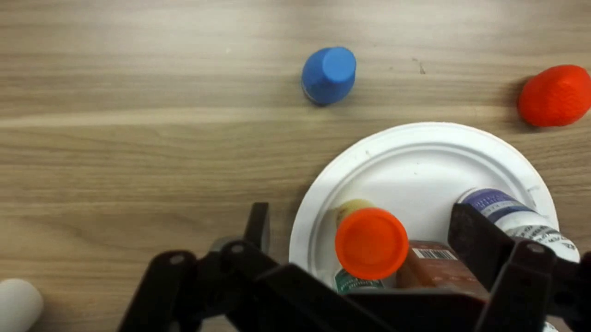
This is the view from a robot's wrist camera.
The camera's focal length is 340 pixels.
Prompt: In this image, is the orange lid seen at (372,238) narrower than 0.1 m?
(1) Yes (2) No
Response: 1

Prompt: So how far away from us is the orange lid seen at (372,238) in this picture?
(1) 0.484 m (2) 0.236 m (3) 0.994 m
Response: 2

